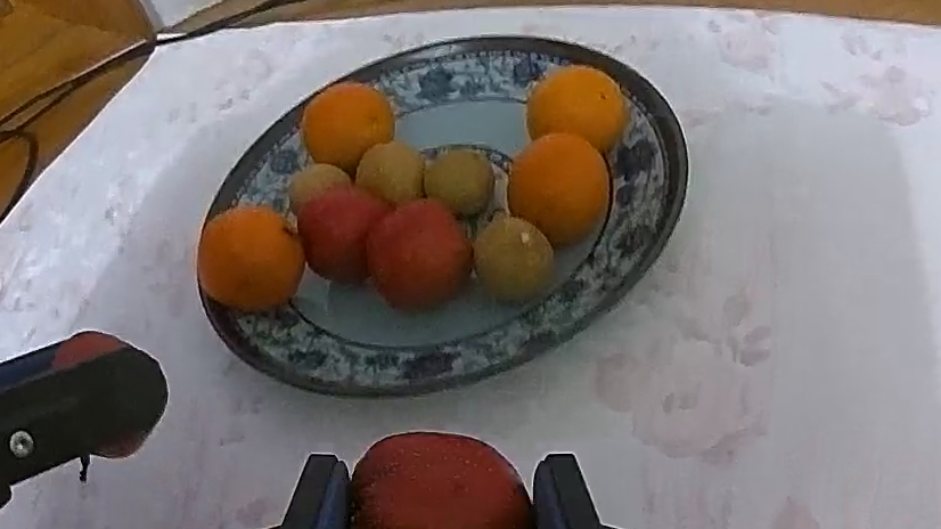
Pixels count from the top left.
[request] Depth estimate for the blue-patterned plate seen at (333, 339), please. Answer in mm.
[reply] 223 mm
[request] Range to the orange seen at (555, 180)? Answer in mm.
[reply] 207 mm
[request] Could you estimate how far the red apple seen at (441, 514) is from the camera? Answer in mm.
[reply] 109 mm
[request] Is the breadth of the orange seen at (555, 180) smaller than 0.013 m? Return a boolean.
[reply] false
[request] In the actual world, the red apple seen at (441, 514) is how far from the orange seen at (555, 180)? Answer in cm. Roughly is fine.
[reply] 12 cm
